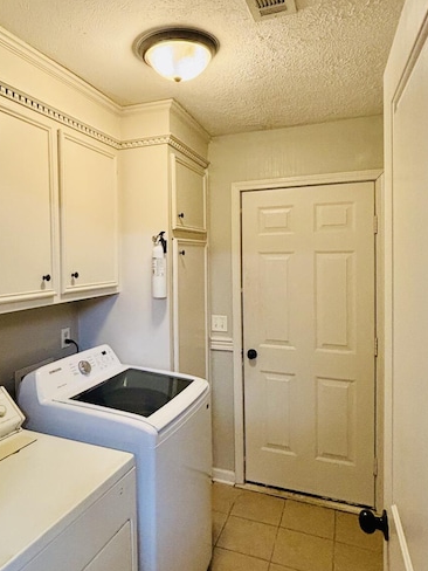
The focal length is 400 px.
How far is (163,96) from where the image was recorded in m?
2.07

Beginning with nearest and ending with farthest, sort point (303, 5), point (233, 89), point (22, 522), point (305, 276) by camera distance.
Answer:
point (22, 522), point (303, 5), point (233, 89), point (305, 276)

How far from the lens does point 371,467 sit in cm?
269

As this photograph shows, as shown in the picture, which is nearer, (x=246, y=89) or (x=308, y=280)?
(x=246, y=89)

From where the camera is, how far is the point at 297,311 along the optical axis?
2.74 meters

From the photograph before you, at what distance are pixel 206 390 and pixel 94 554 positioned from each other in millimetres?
921

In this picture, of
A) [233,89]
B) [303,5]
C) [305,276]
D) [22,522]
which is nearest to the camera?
[22,522]

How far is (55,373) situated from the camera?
5.85ft

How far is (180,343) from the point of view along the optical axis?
228cm

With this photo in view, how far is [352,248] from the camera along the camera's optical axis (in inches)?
103

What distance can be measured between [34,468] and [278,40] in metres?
1.81

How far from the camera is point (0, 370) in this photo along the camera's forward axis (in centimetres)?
176

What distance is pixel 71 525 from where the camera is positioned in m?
1.07

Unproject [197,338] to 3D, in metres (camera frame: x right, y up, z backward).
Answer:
(-0.13, -0.33, -2.57)

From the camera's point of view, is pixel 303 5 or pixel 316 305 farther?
pixel 316 305

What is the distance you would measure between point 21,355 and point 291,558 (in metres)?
1.76

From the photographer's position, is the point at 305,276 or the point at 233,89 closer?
the point at 233,89

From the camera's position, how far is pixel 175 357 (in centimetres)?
224

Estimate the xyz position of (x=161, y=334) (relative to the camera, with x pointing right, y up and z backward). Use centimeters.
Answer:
(-30, -26, -219)

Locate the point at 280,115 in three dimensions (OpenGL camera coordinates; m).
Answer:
(0.38, 1.03, -2.46)

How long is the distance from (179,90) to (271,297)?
1.43 m

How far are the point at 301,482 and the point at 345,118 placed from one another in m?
2.36

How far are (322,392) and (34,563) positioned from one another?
6.92 feet
